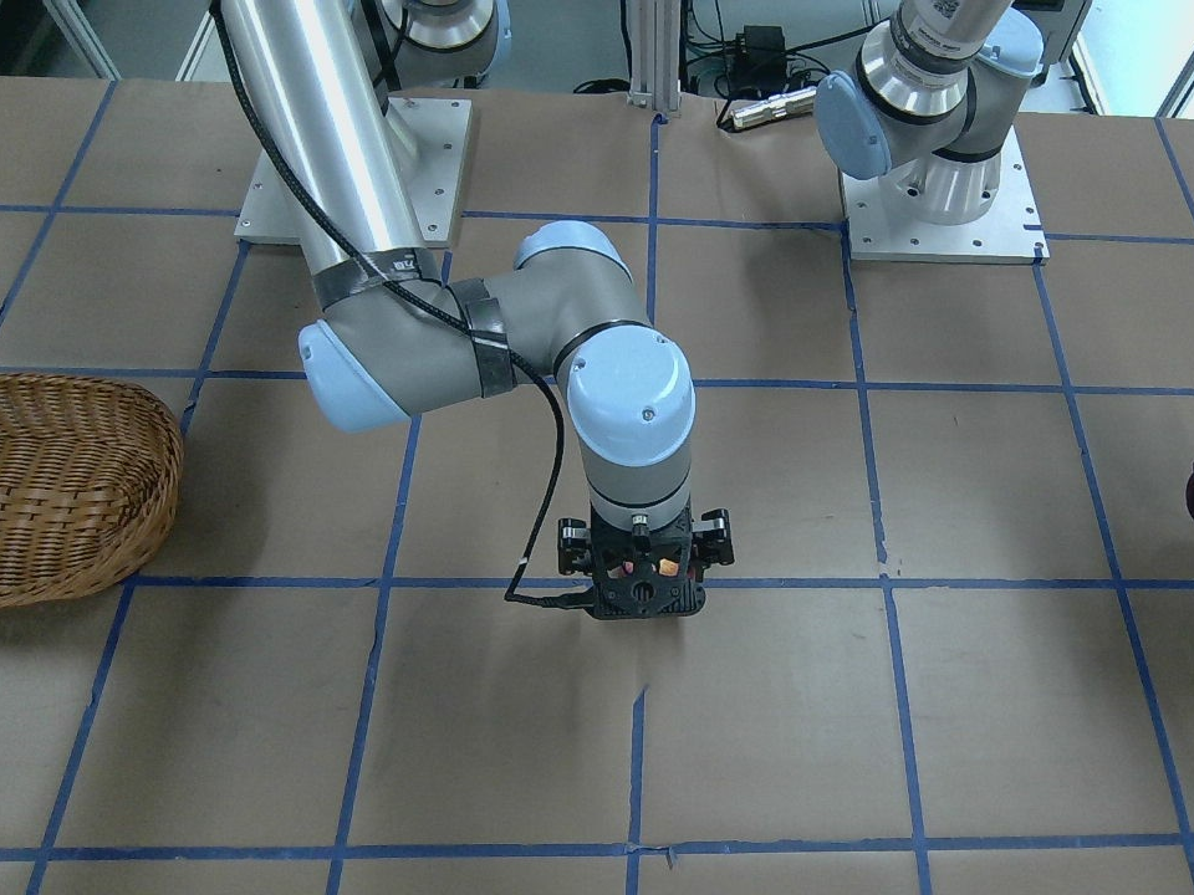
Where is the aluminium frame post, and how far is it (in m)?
(652, 26), 1.090 m
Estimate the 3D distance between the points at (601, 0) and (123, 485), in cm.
198.5
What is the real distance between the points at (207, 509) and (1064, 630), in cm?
86.2
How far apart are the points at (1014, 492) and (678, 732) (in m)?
0.43
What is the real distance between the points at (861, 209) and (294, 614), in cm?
79.5
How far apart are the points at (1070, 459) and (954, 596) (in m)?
0.22
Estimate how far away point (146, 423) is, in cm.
85.9
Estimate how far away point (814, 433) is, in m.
0.95
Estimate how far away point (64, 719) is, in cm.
76.4
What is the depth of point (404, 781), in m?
0.75
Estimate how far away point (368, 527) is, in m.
0.87
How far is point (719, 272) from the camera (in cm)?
105.4
